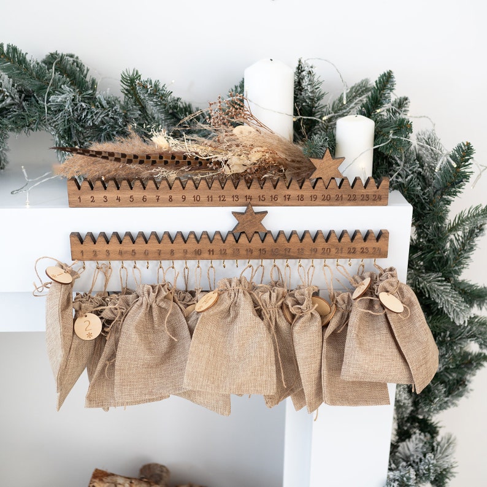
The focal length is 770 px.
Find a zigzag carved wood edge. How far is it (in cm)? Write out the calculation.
Pixel: (227, 192)
Edge pixels: (67, 192), (386, 192)
Apparent span = 386 - 67 = 319 px
True span ≈ 45.4 cm
Depth = focal length · true span / apparent span = 770 · 45.4 / 319 = 109.6 cm
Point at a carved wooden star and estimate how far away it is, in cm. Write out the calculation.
Pixel: (249, 221)
Edge pixels: (235, 226), (262, 219)
Apparent span = √((262 - 235)² + (226 - 219)²) = 28 px
True span ≈ 4.0 cm
Depth = focal length · true span / apparent span = 770 · 4.0 / 28 = 110.0 cm
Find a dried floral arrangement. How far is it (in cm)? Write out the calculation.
Pixel: (197, 150)
Edge pixels: (57, 168), (296, 145)
Apparent span = √((296 - 57)² + (168 - 145)²) = 240 px
True span ≈ 35.4 cm
Depth = focal length · true span / apparent span = 770 · 35.4 / 240 = 113.6 cm
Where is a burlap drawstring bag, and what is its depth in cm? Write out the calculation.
Pixel: (60, 330)
Edge pixels: (57, 408), (61, 264)
Apparent span = √((61 - 57)² + (408 - 264)²) = 144 px
True span ≈ 20.5 cm
Depth = focal length · true span / apparent span = 770 · 20.5 / 144 = 109.6 cm
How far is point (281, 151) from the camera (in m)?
1.131
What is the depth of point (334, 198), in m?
1.099
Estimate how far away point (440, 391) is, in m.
1.382
